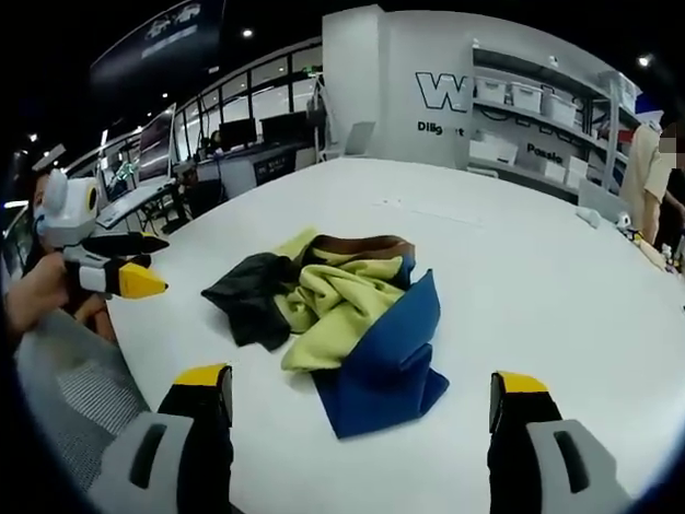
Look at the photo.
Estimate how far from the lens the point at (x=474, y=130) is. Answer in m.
1.73m.
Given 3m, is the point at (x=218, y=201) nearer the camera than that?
Yes.
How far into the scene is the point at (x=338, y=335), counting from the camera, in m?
0.19m.
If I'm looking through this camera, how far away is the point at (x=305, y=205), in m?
0.56m.
